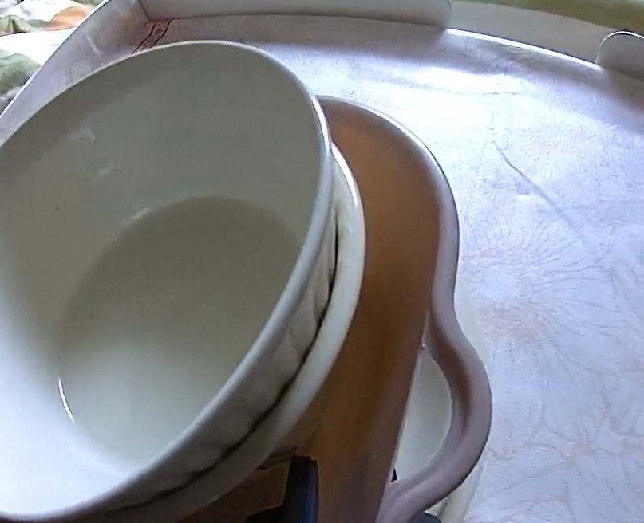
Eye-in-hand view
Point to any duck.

duck not found

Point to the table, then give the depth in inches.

(615, 299), 8in

